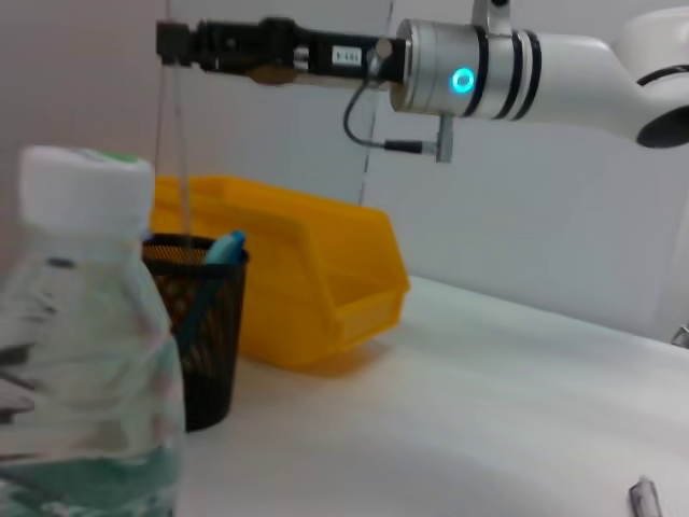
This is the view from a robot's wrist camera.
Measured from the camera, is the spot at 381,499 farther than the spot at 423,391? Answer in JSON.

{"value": false}

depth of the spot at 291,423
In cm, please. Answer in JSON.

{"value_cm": 42.6}

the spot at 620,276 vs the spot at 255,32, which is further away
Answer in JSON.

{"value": "spot at 620,276"}

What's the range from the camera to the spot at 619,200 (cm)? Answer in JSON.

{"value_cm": 79.4}

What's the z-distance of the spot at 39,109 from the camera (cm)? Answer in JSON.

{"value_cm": 46.6}

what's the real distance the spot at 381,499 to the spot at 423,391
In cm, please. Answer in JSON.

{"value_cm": 16.3}

